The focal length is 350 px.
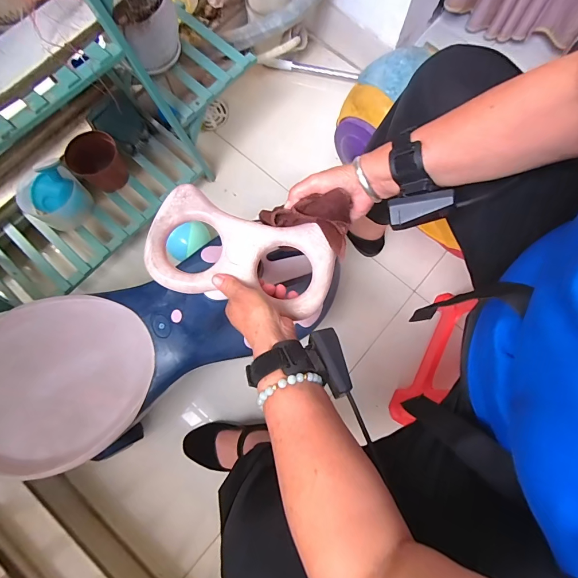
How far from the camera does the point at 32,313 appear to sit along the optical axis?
56.1cm

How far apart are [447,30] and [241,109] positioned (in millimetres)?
605

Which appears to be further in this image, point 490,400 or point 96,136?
point 96,136

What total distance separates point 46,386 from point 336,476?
509 mm

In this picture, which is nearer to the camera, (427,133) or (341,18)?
(427,133)

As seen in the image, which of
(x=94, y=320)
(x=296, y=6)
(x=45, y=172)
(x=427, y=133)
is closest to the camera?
(x=427, y=133)

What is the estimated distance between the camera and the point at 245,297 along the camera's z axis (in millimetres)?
368

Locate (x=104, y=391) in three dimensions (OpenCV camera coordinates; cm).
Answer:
(-29.8, 16.6, 55.9)

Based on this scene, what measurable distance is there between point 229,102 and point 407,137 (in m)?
0.696

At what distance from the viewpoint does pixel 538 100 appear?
28.6cm

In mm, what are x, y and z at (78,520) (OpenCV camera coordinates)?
(-403, 444, 665)

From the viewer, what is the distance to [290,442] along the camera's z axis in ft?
0.936

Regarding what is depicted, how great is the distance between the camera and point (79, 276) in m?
0.744

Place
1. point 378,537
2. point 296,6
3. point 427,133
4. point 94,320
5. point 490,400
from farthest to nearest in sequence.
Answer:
point 296,6
point 94,320
point 427,133
point 490,400
point 378,537

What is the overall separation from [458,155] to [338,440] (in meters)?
0.289

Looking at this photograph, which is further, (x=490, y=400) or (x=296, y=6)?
(x=296, y=6)

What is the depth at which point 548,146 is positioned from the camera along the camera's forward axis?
0.302 meters

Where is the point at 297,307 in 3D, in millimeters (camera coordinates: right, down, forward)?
(10, 22, 414)

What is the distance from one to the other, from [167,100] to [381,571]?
730 mm

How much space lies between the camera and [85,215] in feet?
2.487

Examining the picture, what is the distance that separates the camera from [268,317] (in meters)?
0.352

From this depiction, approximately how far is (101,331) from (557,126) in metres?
0.645

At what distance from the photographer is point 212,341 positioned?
58.9cm
